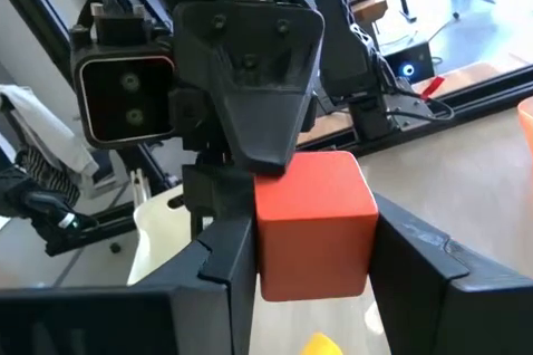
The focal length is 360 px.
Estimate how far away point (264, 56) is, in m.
0.137
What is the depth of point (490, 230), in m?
0.344
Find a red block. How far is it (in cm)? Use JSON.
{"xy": [317, 210], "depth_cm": 8.6}
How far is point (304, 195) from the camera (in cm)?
9.0
